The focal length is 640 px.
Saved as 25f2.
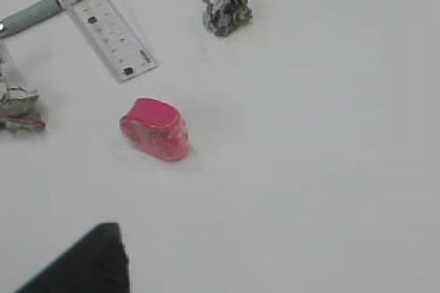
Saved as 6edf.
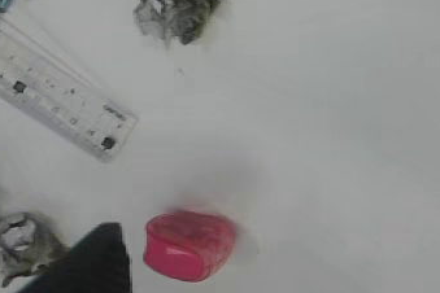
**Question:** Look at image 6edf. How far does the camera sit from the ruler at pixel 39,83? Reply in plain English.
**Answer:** I'd say 315 mm.

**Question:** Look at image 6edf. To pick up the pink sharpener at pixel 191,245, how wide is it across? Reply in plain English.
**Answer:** Around 42 mm across.

